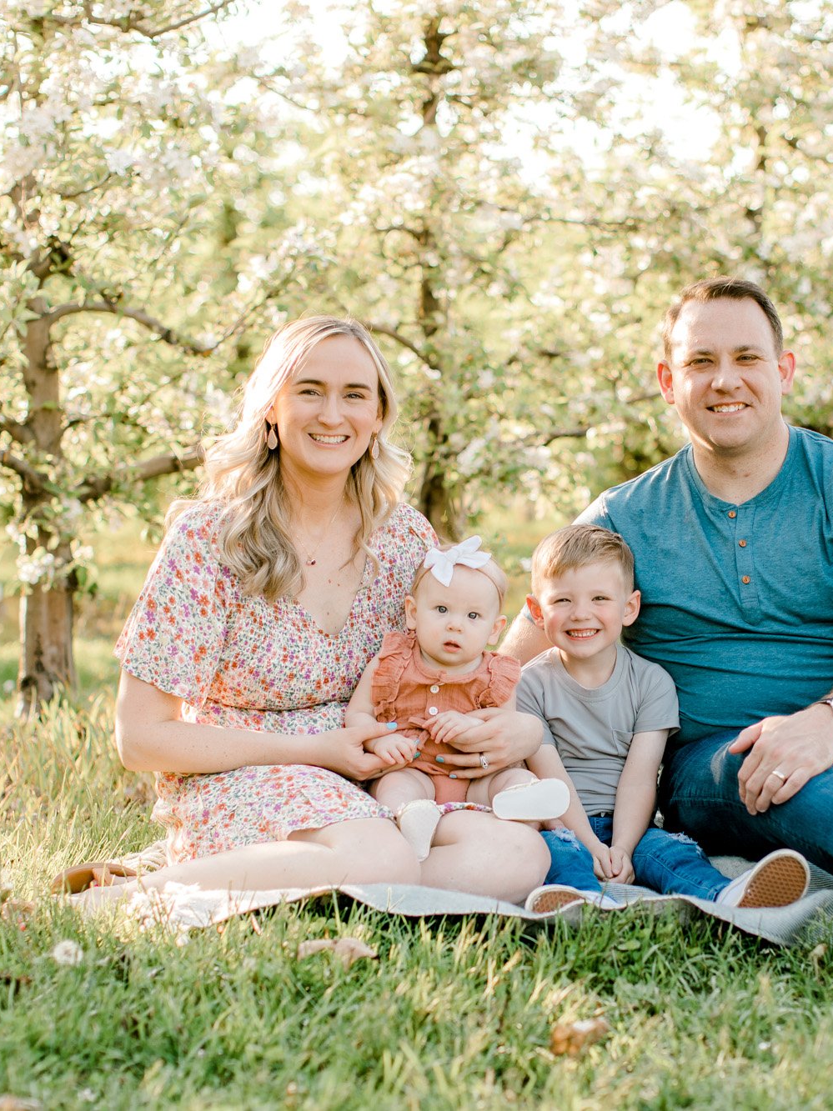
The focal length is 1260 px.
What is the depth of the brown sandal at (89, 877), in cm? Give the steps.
Opposite edges: (52, 890), (133, 870)
Physical span: about 22.0 cm
Apparent span = sqrt((133 - 52)^2 + (890 - 870)^2) = 83 px
Distance = focal length * physical span / apparent span = 1260 * 22.0 / 83 = 334.0 cm
